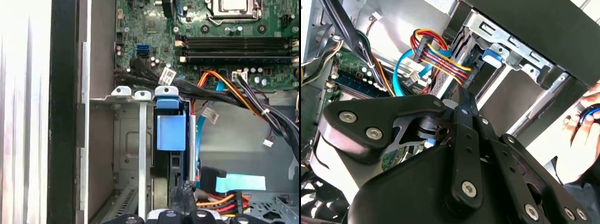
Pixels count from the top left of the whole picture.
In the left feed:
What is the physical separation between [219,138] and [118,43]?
0.186 metres

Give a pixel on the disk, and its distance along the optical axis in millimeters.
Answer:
(170, 129), 178 millimeters

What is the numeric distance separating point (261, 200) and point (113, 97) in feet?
0.825

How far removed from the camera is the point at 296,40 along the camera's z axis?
11.30 inches

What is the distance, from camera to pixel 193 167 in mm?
187

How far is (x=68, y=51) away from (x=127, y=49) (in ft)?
0.526

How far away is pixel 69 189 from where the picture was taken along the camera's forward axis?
0.559 feet

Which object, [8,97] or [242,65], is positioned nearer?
[242,65]

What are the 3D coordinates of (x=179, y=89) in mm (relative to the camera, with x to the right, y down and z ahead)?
(32, -24, 252)

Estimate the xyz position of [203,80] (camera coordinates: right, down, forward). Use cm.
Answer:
(6.2, -3.6, 27.4)

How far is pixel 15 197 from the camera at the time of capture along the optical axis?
1.196 ft

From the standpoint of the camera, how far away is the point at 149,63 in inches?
12.19

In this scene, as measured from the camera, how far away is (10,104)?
1.195ft

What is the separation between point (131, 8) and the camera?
32.1 cm

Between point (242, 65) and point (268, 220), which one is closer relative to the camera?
point (268, 220)

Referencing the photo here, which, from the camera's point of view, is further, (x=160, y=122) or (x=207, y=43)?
(x=207, y=43)

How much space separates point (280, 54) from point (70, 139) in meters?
0.269

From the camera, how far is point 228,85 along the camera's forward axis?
0.859ft
